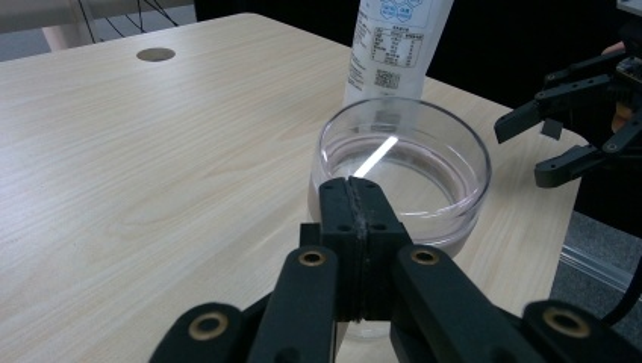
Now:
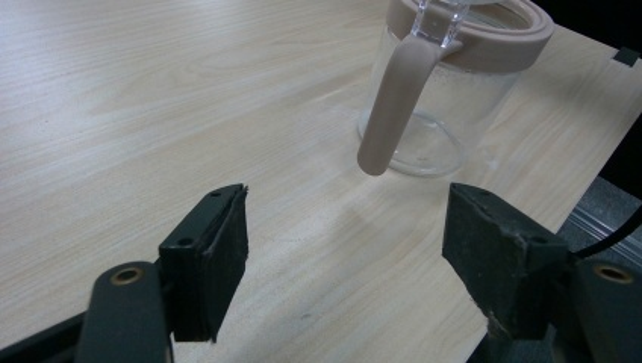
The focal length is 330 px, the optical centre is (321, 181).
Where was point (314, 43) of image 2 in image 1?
[250, 167]
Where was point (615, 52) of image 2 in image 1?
[541, 124]
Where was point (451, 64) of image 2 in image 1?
hidden
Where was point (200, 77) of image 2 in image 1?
[122, 242]
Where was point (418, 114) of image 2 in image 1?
hidden
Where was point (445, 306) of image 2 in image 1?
out of view
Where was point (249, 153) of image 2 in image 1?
hidden
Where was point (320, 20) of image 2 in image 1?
[255, 134]
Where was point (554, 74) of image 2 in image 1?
[492, 162]
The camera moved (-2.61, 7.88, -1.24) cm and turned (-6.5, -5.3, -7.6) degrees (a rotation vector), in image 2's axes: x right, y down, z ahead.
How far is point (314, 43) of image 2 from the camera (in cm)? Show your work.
In image 1: (250, 167)
Lens distortion: small
Without the rotation = (250, 167) rotated by (6.5, 5.3, 7.6) degrees = (286, 122)
Parallax in y = 122 - 43 = 79 px
Pixels from centre = 122 - 181 = -59 px
Depth = (focal length · move down - pixels from centre · move ahead) / parallax = (330 · 7.88 - (-59) · (-1.24)) / 79 = (2600.4 - 73.16) / 79 = 2527.24 / 79 = 32.0 cm
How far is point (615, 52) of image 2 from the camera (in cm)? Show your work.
In image 1: (541, 124)
Lens distortion: small
Without the rotation = (541, 124) rotated by (6.5, 5.3, 7.6) degrees = (603, 114)
Parallax in y = 114 - 52 = 62 px
Pixels from centre = 114 - 181 = -67 px
Depth = (focal length · move down - pixels from centre · move ahead) / parallax = (330 · 7.88 - (-67) · (-1.24)) / 62 = (2600.4 - 83.08) / 62 = 2517.32 / 62 = 40.6 cm
